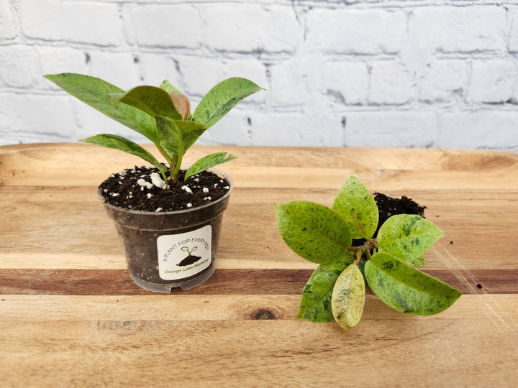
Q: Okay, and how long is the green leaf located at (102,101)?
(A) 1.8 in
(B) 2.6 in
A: B
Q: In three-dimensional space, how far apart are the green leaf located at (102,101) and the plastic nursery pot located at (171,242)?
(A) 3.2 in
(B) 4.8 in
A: A
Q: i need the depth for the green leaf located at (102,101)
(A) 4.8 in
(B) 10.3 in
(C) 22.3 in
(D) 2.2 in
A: B
